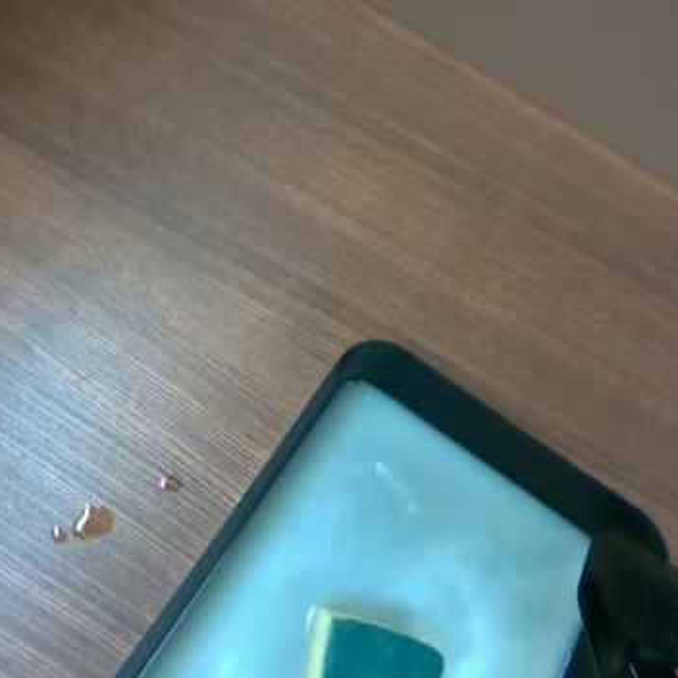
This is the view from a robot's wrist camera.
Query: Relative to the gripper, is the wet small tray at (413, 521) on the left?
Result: No.
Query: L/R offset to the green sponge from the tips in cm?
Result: Right by 4.2 centimeters.
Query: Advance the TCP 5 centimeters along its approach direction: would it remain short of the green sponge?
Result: Yes.
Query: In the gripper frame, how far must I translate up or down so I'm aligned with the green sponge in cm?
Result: Down by 16.6 centimeters.
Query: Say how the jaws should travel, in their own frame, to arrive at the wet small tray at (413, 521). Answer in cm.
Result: Right by 7.4 centimeters / down by 15.1 centimeters / forward by 18.2 centimeters.
